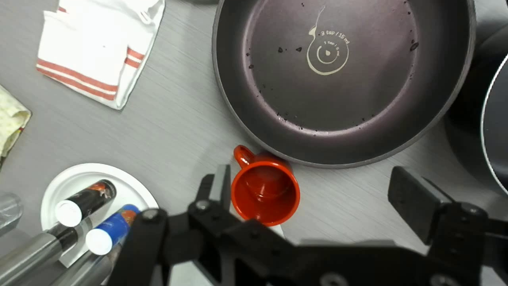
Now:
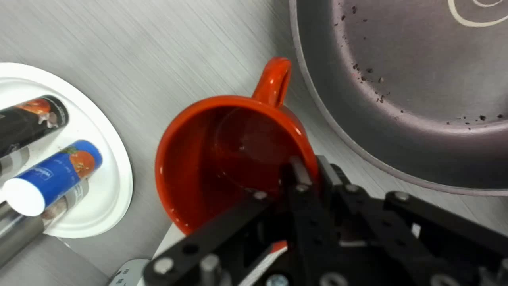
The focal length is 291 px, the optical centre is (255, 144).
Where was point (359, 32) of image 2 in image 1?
[273, 94]
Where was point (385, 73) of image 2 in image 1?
[296, 112]
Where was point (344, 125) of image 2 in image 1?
[276, 146]
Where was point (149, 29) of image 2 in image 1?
[157, 124]
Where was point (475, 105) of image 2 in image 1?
[355, 115]
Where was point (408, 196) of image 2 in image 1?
on the gripper
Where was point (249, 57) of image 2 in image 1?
[217, 124]
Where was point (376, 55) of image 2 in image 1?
[287, 103]
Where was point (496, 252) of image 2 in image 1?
on the gripper
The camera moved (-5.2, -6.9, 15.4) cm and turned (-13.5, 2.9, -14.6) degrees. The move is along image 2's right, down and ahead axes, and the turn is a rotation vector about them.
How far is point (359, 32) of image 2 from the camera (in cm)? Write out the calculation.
In image 1: (273, 94)
Lens distortion: small
Without the rotation = (273, 94) rotated by (13.5, -2.9, 14.6) degrees = (281, 25)
Disparity in x = 281 − 359 = -78 px
Pixels from centre = 281 − 255 = 26 px
Depth = (focal length × move right − pixels from centre × move ahead) ÷ disparity = (291 × (-5.2) − 26 × 15.4) ÷ (-78) = (-1513.2 − 400.4) ÷ (-78) = -1913.6 ÷ (-78) = 24.5 cm
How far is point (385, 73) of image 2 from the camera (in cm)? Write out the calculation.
In image 1: (296, 112)
Lens distortion: small
Without the rotation = (296, 112) rotated by (13.5, -2.9, 14.6) degrees = (299, 51)
Disparity in x = 299 − 385 = -86 px
Pixels from centre = 299 − 255 = 44 px
Depth = (focal length × move right − pixels from centre × move ahead) ÷ disparity = (291 × (-5.2) − 44 × 15.4) ÷ (-86) = (-1513.2 − 677.6) ÷ (-86) = -2190.8 ÷ (-86) = 25.5 cm
